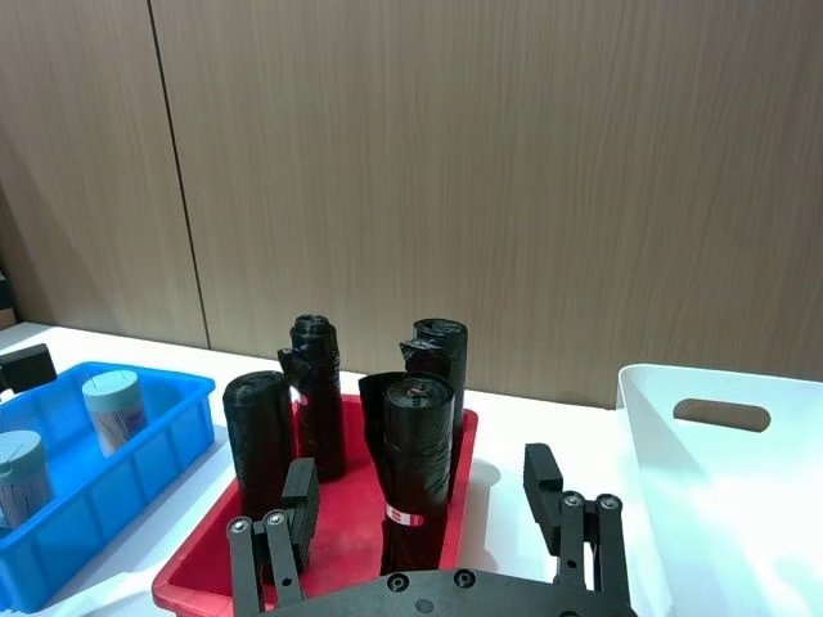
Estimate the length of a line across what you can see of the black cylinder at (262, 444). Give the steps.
True size ≈ 4.0 cm
Edge pixels: (232, 450), (292, 440)
Size in the image = √((292 − 232)² + (450 − 440)²) = 61 px
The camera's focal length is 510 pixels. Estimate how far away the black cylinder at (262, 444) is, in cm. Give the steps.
Distance = focal length × true size ÷ size in the image = 510 × 4.0 ÷ 61 = 33.4 cm
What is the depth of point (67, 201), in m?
0.75
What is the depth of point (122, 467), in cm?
42.3
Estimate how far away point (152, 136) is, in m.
0.66
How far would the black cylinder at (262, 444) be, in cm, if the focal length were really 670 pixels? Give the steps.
Distance = focal length × true size ÷ size in the image = 670 × 4.0 ÷ 61 = 43.9 cm
